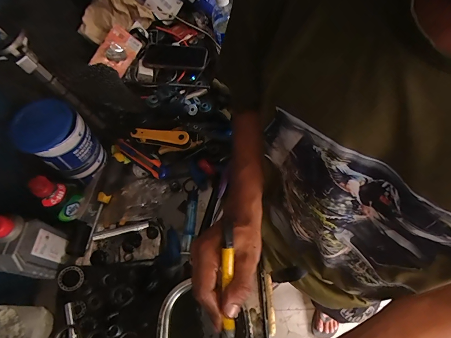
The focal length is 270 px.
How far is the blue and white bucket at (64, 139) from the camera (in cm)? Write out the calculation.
Edges: (17, 112), (105, 164)
Actual size across the line of sight ≈ 19.0 cm
Apparent size = sqrt((105 - 17)^2 + (164 - 112)^2) = 102 px
Depth = focal length * actual size / apparent size = 270 * 19.0 / 102 = 50.3 cm
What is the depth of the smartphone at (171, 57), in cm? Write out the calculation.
Edges: (144, 55), (207, 59)
Actual size across the line of sight ≈ 15.8 cm
Apparent size = sqrt((207 - 144)^2 + (59 - 55)^2) = 63 px
Depth = focal length * actual size / apparent size = 270 * 15.8 / 63 = 67.7 cm
